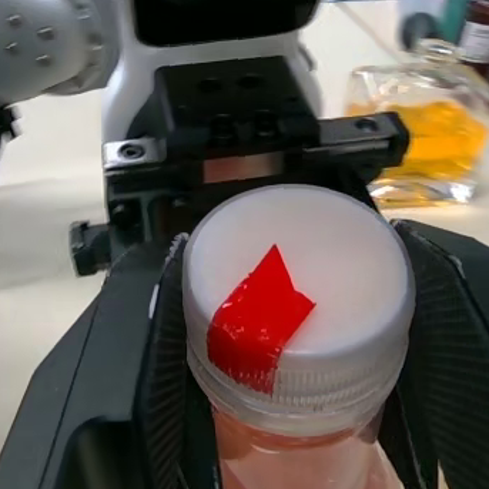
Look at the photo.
Before the grasp: does the white cap near <334, 375> fit within a 0.8 inches grip aperture?

No.

What's the depth to the white cap near <334, 375>? (Unit: inches)

About 2.9 inches.

